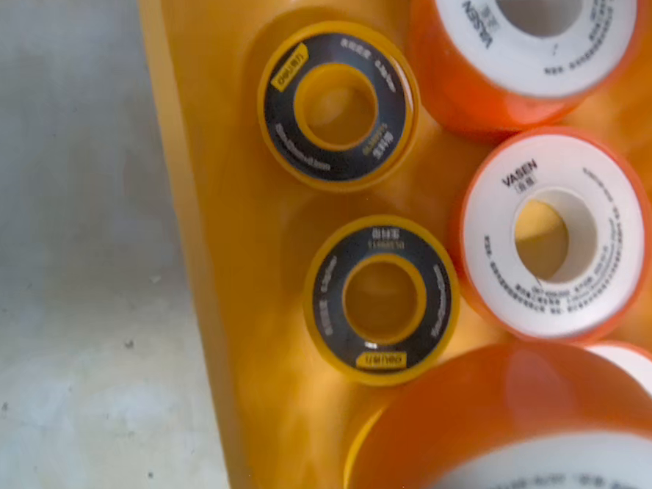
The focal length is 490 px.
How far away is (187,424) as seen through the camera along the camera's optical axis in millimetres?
193

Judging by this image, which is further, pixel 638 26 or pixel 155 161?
pixel 155 161

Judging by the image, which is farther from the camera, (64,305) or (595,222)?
(64,305)

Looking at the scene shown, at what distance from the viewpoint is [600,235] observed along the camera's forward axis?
155 millimetres

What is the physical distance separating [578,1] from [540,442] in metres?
0.133

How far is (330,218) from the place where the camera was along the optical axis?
18.8cm

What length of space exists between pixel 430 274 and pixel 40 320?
0.140 m

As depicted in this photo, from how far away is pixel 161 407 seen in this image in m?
0.194

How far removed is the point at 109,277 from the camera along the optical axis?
0.650 feet

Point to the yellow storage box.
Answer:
(211, 25)

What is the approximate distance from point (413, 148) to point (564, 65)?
6.5 cm

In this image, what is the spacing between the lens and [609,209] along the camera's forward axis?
0.510ft

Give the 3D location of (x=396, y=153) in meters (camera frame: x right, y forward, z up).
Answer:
(0.026, 0.174, 0.031)

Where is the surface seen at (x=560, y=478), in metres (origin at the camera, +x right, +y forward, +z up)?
(0.032, 0.063, -0.030)

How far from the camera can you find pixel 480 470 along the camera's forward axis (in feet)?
0.212

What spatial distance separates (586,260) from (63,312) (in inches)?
7.35

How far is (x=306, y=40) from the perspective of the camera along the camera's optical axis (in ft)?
0.572

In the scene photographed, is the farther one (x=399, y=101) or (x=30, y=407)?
(x=30, y=407)
